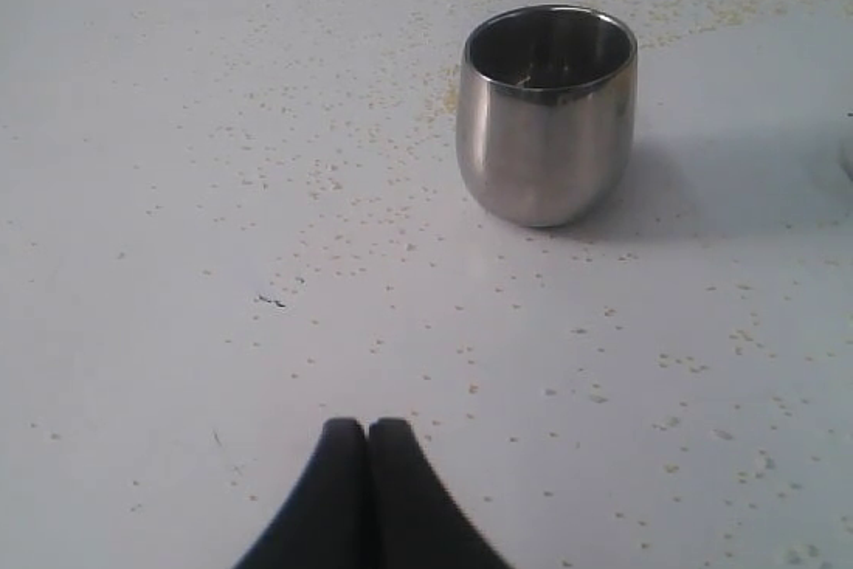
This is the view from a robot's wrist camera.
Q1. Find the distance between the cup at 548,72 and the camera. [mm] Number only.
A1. 340

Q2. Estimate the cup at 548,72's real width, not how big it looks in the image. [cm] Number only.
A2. 7.0

